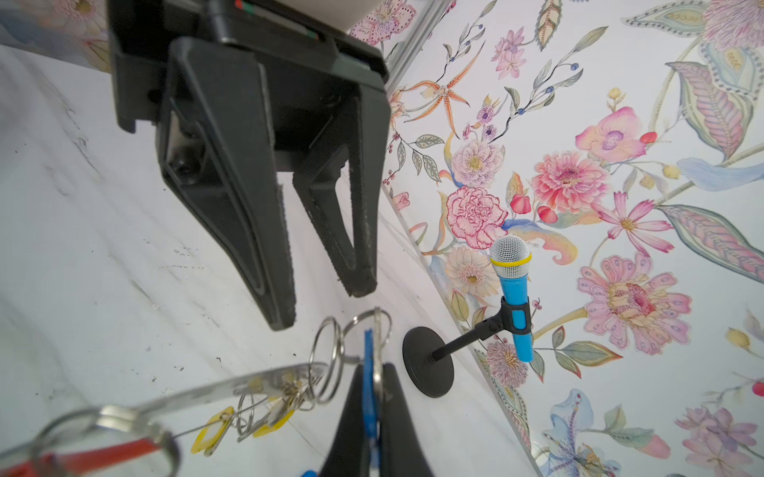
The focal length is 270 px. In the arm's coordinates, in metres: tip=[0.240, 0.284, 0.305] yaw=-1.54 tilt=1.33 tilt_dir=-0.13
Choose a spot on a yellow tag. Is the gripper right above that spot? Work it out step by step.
Yellow tag: pixel (219, 423)
Spot straight below the gripper: (201, 476)
Gap right in the picture: about -0.001 m
Gap up in the picture: about 0.041 m
Picture right, in the arm's axes = (cos(yaw), sin(yaw)) = (cos(-1.54), sin(-1.54)) = (0.031, -1.000)
Picture up, in the arm's axes = (-sin(yaw), cos(yaw)) = (1.000, 0.031)
Move = gap right * picture right + gap up * picture up = -0.001 * (0.031, -1.000) + 0.041 * (1.000, 0.031) = (0.041, 0.002) m
New position = tip + move = (0.240, 0.284) + (0.041, 0.002) = (0.281, 0.286) m
Length of the move = sqrt(0.041^2 + 0.002^2) = 0.041 m
Lined up (within 0.02 m)? 0.041 >= 0.02, so no
